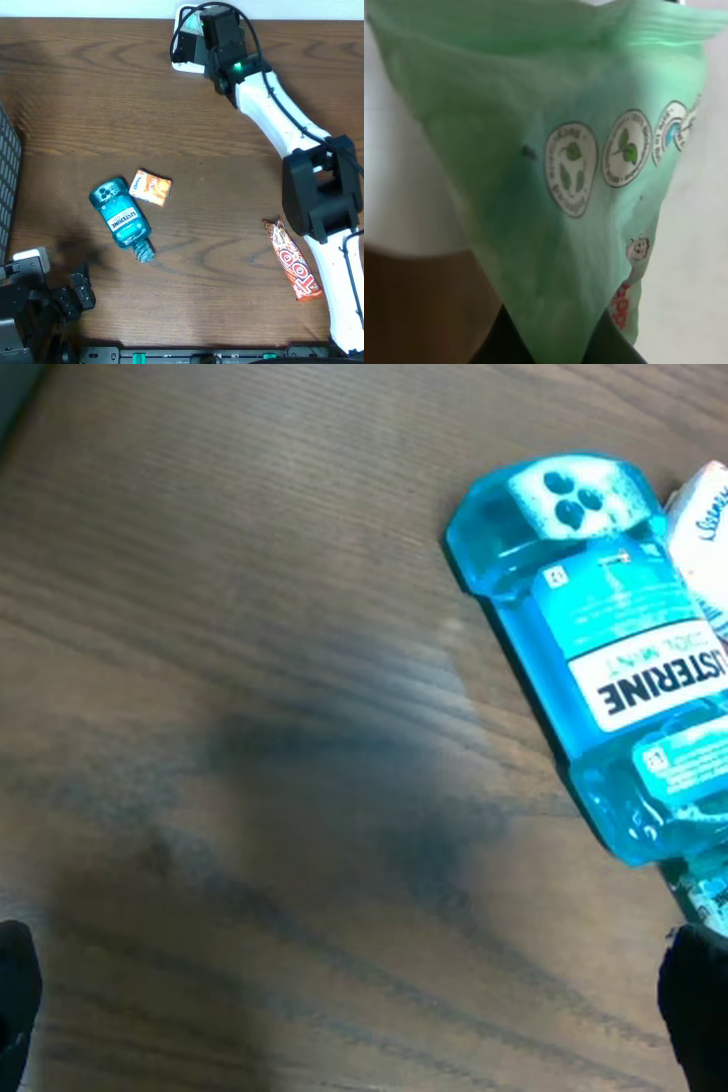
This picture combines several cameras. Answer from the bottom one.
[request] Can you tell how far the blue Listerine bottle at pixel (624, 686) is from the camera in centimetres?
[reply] ~19.9 centimetres.
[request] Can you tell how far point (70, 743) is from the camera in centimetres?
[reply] ~18.6 centimetres.
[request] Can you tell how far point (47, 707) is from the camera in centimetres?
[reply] ~18.8 centimetres.
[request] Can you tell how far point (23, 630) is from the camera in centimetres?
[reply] ~19.4 centimetres.
